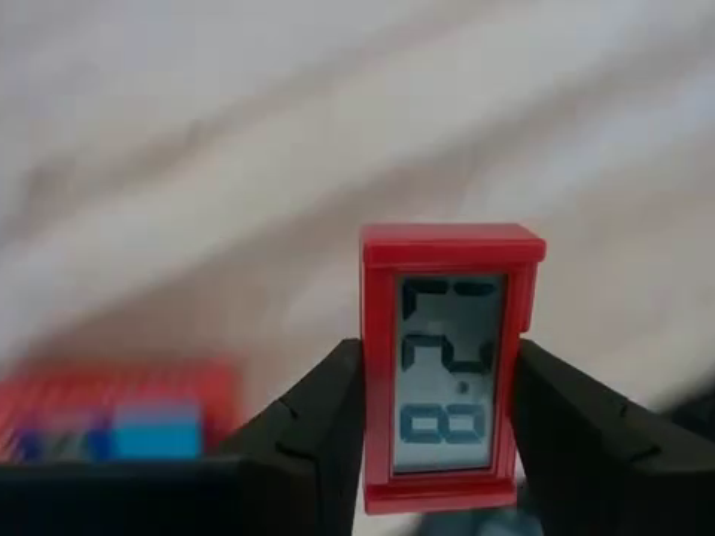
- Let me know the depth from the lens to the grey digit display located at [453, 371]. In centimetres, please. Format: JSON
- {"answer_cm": 9.8}
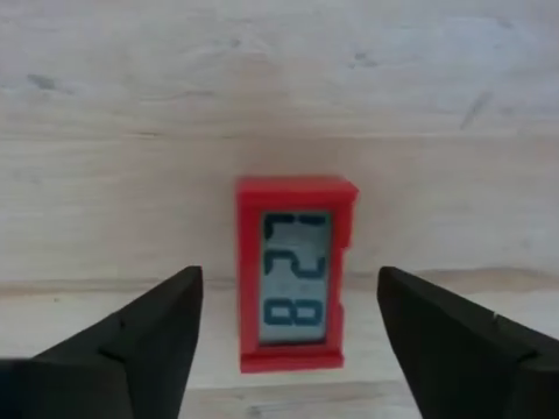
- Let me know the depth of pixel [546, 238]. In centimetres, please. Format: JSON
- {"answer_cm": 13.8}
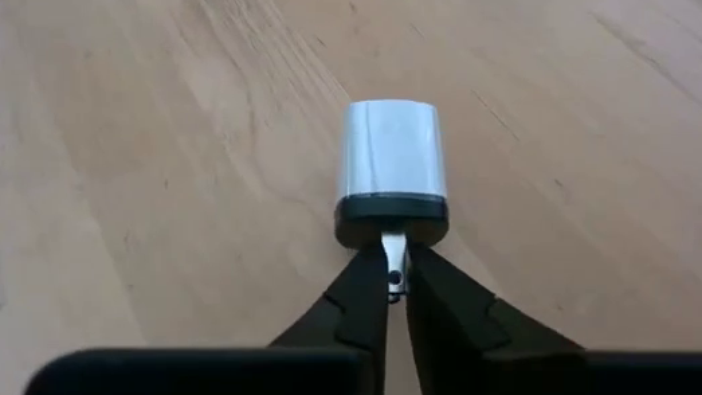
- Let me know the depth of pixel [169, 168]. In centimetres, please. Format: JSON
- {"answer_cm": 14.7}
